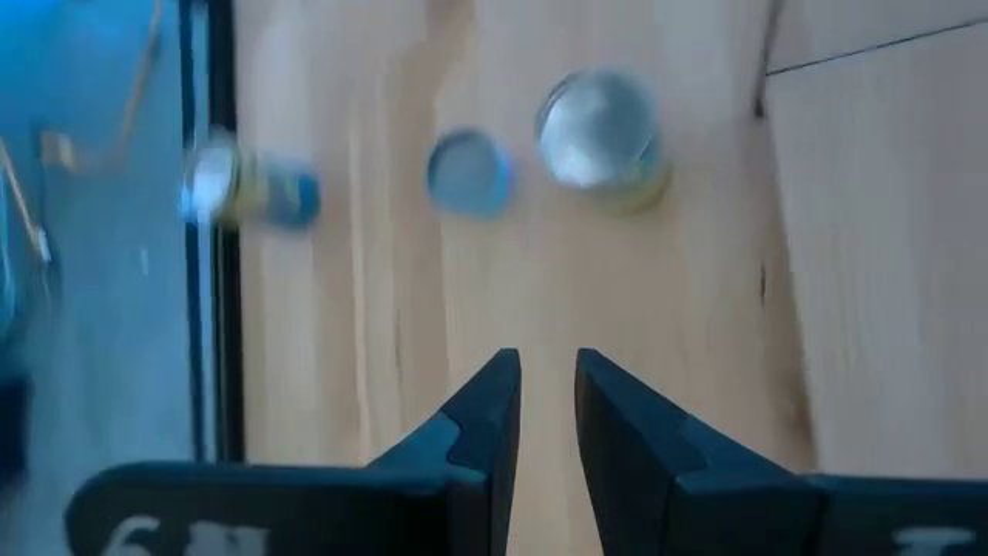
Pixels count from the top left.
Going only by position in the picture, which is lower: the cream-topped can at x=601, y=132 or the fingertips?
the fingertips
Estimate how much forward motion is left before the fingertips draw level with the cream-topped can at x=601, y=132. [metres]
approximately 0.192 metres
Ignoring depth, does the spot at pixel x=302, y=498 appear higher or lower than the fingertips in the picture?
lower
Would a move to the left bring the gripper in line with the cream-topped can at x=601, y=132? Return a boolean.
false
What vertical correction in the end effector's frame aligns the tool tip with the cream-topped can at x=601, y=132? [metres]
0.039 metres up
